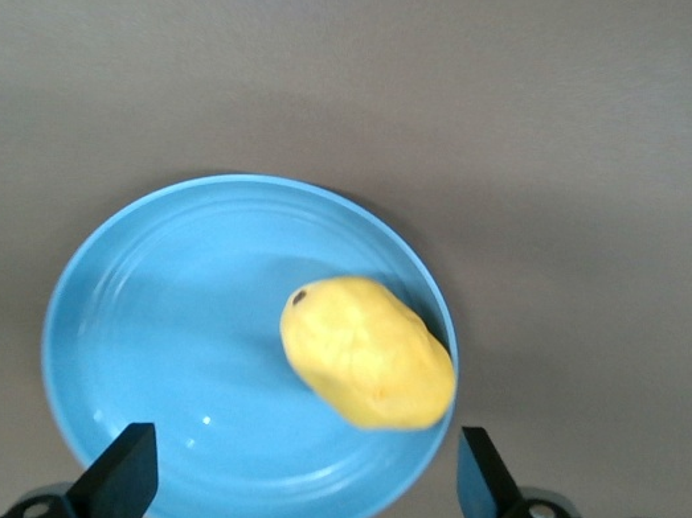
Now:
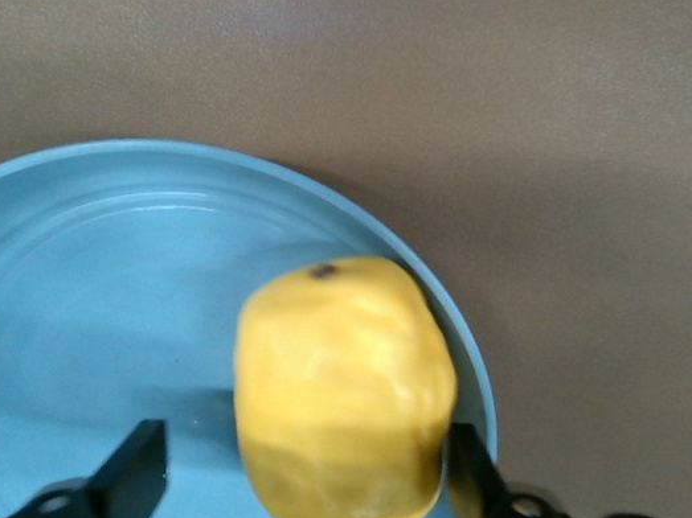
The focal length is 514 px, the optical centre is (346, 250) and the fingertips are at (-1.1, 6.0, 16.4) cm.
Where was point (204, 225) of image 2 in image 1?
[272, 225]
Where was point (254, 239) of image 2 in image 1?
[303, 234]
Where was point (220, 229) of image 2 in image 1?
[282, 228]
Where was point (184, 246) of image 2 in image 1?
[259, 238]
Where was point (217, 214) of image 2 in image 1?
[281, 218]
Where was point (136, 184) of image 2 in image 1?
[231, 199]
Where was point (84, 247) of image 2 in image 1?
[195, 238]
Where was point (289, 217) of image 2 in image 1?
[326, 220]
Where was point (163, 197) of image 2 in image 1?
[248, 207]
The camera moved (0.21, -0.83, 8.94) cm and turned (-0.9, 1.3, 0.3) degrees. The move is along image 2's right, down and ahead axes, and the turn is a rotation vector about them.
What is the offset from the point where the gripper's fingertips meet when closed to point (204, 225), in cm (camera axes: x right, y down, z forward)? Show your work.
In image 1: (272, 225)
Lens distortion: small
Without the rotation = (272, 225) rotated by (0.9, -1.3, -0.3) degrees = (260, 217)
Parallax in x = 260 - 204 = 56 px
Pixels from centre = 260 - 346 = -86 px
Depth = (focal length × move right - pixels from centre × move ahead) / parallax = (514 × 0.21 - (-86) × 8.94) / 56 = (107.94 - (-768.84)) / 56 = 876.78 / 56 = 15.7 cm
Right of the camera = (x - centre x) × depth / focal length = (204 - 346) × 15.7 / 514 = -4.3 cm
Down from the camera = (y - centre y) × depth / focal length = (225 - 250) × 15.7 / 514 = -0.8 cm
From the fingertips = (right, down, depth) - fingertips = (-4.3, -0.8, 15.7) - (-1.1, 6.0, 16.4) = (-3.2, -6.8, -0.7) cm
If I closed now, would that point be between the fingertips? no
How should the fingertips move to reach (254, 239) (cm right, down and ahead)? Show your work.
In image 1: (303, 234)
Lens distortion: small
Without the rotation = (303, 234) rotated by (0.9, -1.3, -0.3) degrees = (291, 226)
Parallax in x = 291 - 254 = 37 px
Pixels from centre = 291 - 346 = -55 px
Depth = (focal length × move right - pixels from centre × move ahead) / parallax = (514 × 0.21 - (-55) × 8.94) / 37 = (107.94 - (-491.7)) / 37 = 599.64 / 37 = 16.2 cm
Right of the camera = (x - centre x) × depth / focal length = (254 - 346) × 16.2 / 514 = -2.9 cm
Down from the camera = (y - centre y) × depth / focal length = (239 - 250) × 16.2 / 514 = -0.3 cm
From the fingertips = (right, down, depth) - fingertips = (-2.9, -0.3, 16.2) - (-1.1, 6.0, 16.4) = (-1.8, -6.3, -0.2) cm
If I closed now, would that point be between the fingertips? no
